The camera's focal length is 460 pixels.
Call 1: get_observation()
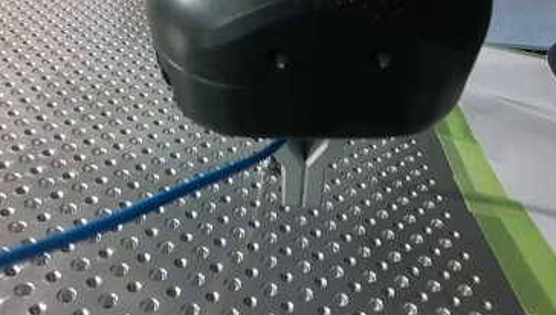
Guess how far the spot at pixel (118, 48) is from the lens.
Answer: 46.1 centimetres.
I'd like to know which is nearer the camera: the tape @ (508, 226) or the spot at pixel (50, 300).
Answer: The spot at pixel (50, 300).
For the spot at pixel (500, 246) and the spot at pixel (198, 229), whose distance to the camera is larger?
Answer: The spot at pixel (500, 246).
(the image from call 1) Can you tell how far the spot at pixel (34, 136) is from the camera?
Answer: 31.8 centimetres.
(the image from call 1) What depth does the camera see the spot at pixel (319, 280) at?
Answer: 26.5 centimetres.
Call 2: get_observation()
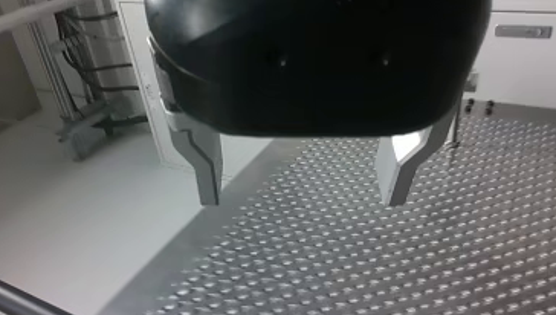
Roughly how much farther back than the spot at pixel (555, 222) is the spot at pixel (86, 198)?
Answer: 156.9 centimetres.
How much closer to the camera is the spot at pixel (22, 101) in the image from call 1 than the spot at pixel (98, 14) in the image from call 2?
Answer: 202.6 centimetres.
